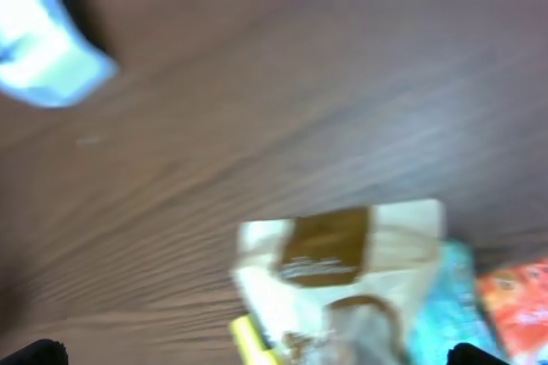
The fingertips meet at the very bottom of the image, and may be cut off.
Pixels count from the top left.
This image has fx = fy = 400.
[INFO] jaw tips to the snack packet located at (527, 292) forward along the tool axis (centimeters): 12.6
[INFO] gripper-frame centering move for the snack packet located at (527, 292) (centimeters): 16.2 right, 6.9 down
